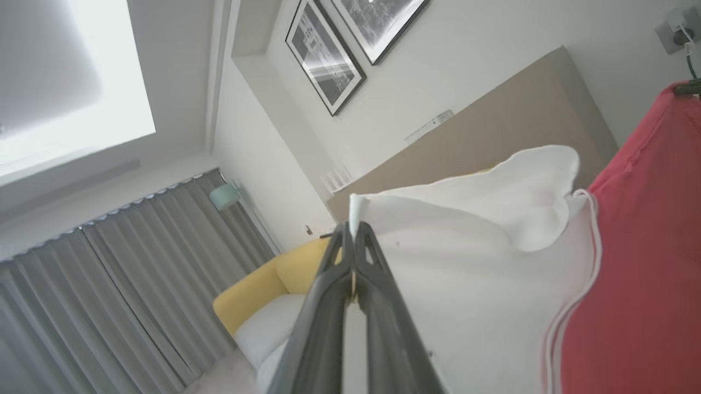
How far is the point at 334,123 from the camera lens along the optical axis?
6.135ft

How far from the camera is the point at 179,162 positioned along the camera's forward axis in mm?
3271

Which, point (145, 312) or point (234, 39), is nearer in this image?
point (234, 39)

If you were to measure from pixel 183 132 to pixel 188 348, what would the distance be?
234.1 cm

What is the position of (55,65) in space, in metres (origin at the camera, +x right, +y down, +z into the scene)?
(-1.739, -0.848, 1.461)

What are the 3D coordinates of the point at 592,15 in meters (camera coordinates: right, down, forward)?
(0.751, -0.599, 0.774)

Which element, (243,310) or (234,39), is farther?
(243,310)

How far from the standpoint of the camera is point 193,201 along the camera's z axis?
3264mm

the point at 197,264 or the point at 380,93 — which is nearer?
the point at 380,93

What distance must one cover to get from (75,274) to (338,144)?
2.947 m

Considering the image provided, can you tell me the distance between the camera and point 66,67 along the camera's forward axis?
1.517m

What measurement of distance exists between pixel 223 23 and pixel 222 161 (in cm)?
178.8

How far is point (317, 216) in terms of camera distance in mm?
2115

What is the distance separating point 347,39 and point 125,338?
3381mm

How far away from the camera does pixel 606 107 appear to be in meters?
0.851

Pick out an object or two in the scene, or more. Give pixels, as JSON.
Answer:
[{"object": "garment", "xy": [465, 284]}]

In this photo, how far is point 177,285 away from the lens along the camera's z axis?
9.652 ft

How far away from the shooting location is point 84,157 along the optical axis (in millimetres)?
2253
